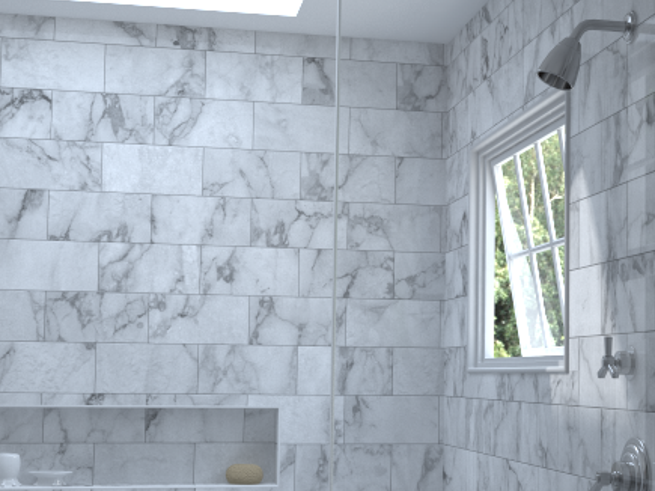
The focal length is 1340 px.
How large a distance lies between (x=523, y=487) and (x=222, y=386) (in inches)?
60.4

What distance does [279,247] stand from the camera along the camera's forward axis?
6742 millimetres

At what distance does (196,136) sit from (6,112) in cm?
93

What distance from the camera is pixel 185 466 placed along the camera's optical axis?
6174 mm

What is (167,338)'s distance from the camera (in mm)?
6376

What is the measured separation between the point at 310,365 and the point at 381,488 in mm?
687

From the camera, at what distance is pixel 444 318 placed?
6.78 metres

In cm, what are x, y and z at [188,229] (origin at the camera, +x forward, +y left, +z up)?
(669, 68, 8)

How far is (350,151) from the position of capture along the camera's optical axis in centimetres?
711

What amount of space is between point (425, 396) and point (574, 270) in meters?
1.11

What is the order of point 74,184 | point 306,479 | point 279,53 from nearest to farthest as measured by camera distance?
point 306,479 → point 74,184 → point 279,53

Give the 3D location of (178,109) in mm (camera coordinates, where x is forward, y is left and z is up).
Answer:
(7018, 762, 702)

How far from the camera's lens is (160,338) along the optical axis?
6.37 metres

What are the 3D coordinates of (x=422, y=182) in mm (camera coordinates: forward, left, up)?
(7122, -508, 333)

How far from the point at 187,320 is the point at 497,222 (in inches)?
338

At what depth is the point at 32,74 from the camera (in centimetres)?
697

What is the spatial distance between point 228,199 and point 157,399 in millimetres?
1153

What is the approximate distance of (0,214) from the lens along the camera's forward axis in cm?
657

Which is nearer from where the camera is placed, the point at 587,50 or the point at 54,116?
the point at 587,50

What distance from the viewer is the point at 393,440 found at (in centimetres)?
639

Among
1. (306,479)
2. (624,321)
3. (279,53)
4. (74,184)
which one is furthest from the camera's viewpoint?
(279,53)

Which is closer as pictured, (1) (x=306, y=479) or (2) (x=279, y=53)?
(1) (x=306, y=479)

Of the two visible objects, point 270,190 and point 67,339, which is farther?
point 270,190
